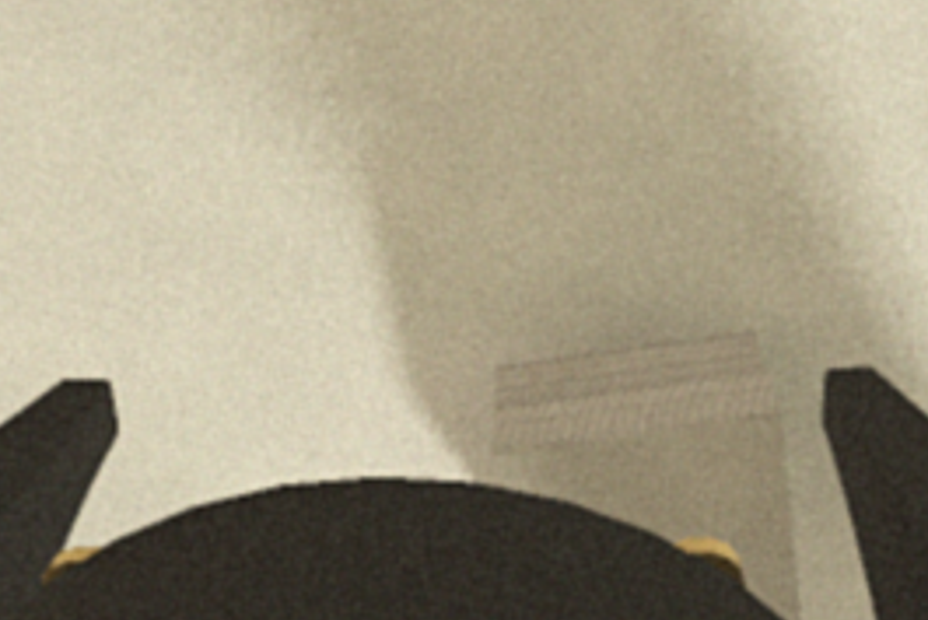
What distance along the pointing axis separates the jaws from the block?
0.034 m.
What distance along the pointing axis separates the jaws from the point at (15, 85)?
0.056 m.
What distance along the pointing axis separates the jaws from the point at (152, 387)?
0.056 m.
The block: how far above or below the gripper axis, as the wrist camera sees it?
0.029 m down.
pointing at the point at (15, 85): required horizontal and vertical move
0.063 m left, then 0.013 m up.
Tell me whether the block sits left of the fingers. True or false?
False.
